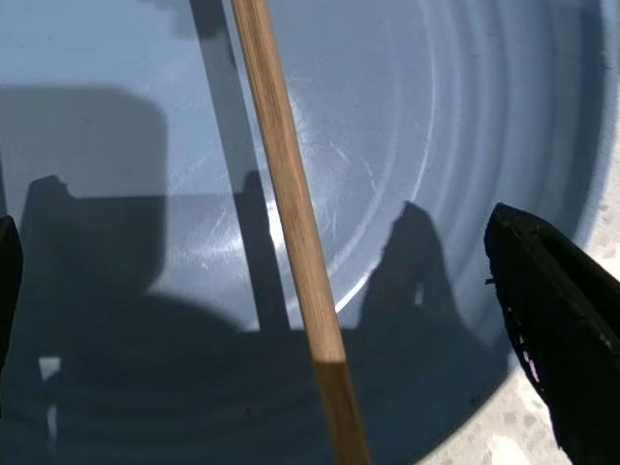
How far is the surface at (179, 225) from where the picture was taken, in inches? Approximately 6.4 in.
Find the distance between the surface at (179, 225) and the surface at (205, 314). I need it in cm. Best guess: 2.4 cm.
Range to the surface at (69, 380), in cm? Roughly 15.0 cm from the viewpoint.
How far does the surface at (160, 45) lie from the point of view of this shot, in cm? Around 16.4 cm.
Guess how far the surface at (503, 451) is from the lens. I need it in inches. It's roughly 7.0 in from the lens.
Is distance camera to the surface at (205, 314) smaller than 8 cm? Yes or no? no
